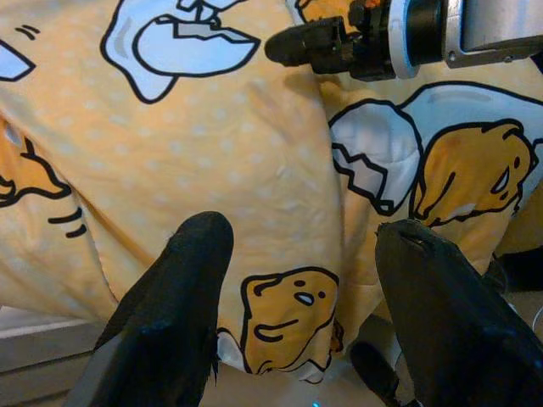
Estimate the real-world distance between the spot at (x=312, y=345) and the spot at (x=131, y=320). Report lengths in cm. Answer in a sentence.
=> The segment joining the spot at (x=312, y=345) and the spot at (x=131, y=320) has a length of 38.9 centimeters.
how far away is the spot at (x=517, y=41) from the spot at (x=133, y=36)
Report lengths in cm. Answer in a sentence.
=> In the real scene, the spot at (x=133, y=36) and the spot at (x=517, y=41) are separated by 33.8 centimeters, point to point.
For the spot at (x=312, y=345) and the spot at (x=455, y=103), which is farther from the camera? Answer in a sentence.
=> Measured from the camera, the farther of the spot at (x=312, y=345) and the spot at (x=455, y=103) is the spot at (x=312, y=345).
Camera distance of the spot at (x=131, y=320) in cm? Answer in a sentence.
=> From the look of it, the spot at (x=131, y=320) is 6.1 centimeters from the camera.
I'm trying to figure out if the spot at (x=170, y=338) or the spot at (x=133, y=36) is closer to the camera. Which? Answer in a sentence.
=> Of the spot at (x=170, y=338) and the spot at (x=133, y=36), the shallower in depth is the spot at (x=170, y=338).
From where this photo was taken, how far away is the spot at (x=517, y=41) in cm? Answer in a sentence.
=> The photo places the spot at (x=517, y=41) at a depth of 19.9 centimeters.
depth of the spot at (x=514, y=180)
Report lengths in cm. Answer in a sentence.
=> From the viewpoint of this photo, the spot at (x=514, y=180) is 38.6 centimeters away.
